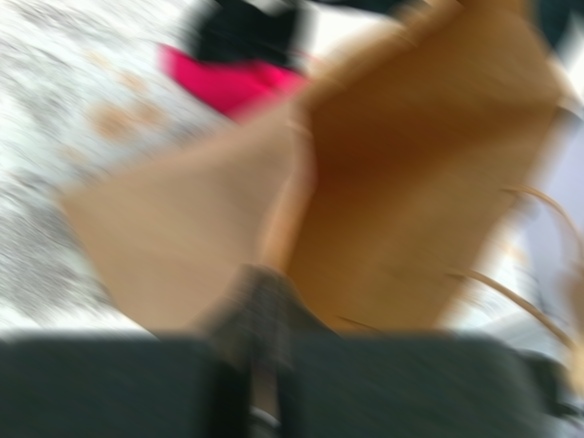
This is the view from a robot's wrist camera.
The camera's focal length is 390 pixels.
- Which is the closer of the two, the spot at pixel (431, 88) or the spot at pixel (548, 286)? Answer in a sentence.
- For the spot at pixel (431, 88) versus the spot at pixel (548, 286), closer to the camera is the spot at pixel (431, 88).
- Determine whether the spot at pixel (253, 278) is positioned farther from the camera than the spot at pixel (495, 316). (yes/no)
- No
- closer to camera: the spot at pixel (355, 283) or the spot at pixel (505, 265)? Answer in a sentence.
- When the spot at pixel (355, 283) and the spot at pixel (505, 265) are compared by distance to the camera, the closer is the spot at pixel (355, 283).
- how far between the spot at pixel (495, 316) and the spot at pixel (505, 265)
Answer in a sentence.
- The straight-line distance between the spot at pixel (495, 316) and the spot at pixel (505, 265) is 0.104 m.
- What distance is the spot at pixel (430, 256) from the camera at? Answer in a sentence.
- The spot at pixel (430, 256) sits 0.251 m from the camera.
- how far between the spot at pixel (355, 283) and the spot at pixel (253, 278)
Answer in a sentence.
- The 3D distance between the spot at pixel (355, 283) and the spot at pixel (253, 278) comes to 0.161 m.
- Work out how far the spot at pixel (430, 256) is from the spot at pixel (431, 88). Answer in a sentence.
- The 3D distance between the spot at pixel (430, 256) and the spot at pixel (431, 88) comes to 0.123 m.
